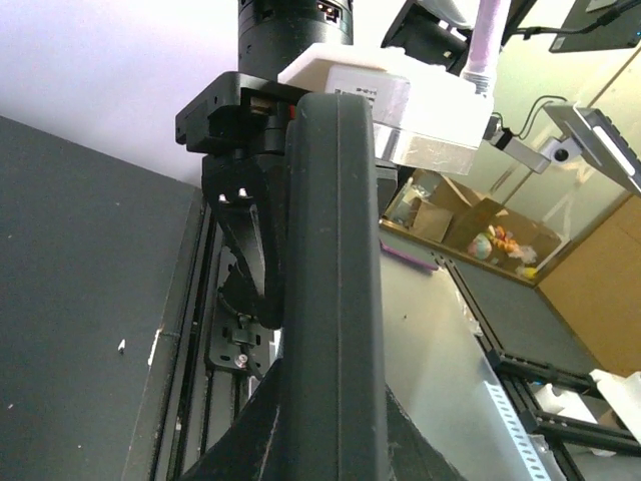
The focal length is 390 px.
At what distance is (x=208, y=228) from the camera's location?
0.591m

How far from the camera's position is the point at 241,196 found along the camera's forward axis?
0.182 m

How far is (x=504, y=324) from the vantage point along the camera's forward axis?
274.4 centimetres

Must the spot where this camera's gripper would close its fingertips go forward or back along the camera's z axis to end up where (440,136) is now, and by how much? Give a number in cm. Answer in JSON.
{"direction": "forward", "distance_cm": 2.0}

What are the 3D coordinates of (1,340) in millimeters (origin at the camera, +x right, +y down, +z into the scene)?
(-272, 82, 331)

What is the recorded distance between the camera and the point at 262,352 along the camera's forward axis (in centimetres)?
45.1

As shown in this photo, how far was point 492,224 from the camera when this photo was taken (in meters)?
3.350

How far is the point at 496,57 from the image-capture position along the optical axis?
13.2 cm

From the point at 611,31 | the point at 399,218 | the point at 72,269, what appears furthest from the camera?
the point at 399,218

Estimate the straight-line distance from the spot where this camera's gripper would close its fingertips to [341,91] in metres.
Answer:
0.083

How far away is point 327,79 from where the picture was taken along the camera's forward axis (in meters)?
0.128

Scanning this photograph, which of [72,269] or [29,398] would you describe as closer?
[29,398]

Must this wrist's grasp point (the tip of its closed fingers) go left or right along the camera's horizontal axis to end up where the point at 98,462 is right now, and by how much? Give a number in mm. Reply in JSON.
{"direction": "left", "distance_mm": 48}

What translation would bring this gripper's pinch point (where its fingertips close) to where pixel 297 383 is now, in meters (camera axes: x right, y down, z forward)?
(-0.004, -0.012, -0.035)

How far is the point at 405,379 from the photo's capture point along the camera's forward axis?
0.550 meters

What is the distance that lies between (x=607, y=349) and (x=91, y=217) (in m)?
3.564

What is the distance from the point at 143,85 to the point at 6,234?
30.3 centimetres

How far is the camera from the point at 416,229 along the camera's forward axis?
10.709ft

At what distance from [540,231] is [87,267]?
12.210 ft

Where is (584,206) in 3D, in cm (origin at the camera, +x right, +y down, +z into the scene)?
(225.1, -31.0, 333.7)

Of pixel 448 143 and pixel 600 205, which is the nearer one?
pixel 448 143

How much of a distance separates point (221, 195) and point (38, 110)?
0.582 m

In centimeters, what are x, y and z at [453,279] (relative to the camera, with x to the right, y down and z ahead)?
(30.0, 8.2, 89.7)

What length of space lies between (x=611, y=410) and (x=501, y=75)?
2.138 meters

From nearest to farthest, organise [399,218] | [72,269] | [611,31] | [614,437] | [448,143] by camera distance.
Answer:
[614,437]
[448,143]
[72,269]
[611,31]
[399,218]

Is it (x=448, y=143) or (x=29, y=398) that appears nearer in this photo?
(x=448, y=143)

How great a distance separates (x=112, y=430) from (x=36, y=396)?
0.985 ft
